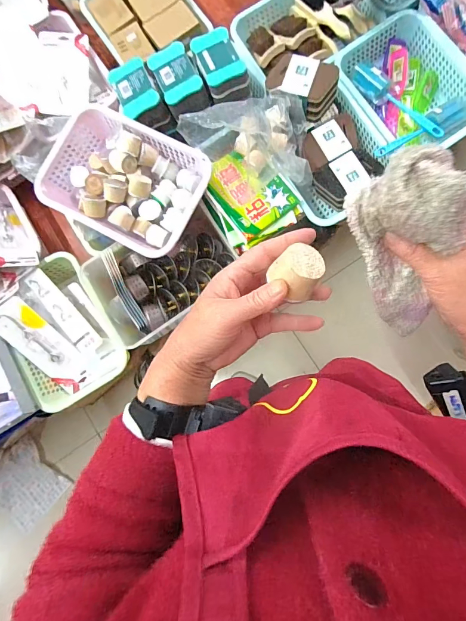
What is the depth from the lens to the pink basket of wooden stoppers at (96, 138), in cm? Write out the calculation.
Edge pixels: (54, 144), (192, 215)
Actual span across the line of sight ≈ 31.3 cm
Span in pixels = sqrt((192 - 54)^2 + (215 - 144)^2) = 155 px
Focal length ≈ 350 px
Distance from the camera = focal length * actual span / span in pixels = 350 * 31.3 / 155 = 70.7 cm
